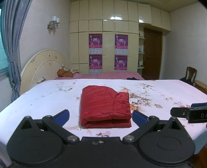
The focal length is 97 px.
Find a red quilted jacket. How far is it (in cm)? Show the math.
Location: (105, 104)
Endpoints: (79, 106), (130, 106)
Apparent size = 130 - 79 = 51 px
Actual size ~ 24.4 cm
Distance from the camera = focal length * actual size / apparent size = 97 * 24.4 / 51 = 46.4 cm
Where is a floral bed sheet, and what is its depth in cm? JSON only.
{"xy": [38, 103], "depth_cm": 53.6}
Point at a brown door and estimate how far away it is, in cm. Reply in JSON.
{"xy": [151, 54], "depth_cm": 305.3}
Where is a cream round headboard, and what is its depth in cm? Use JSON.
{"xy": [44, 67], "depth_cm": 141.6}
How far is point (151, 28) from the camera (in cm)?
257.5
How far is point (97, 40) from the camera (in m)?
2.53
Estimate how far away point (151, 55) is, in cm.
306.3
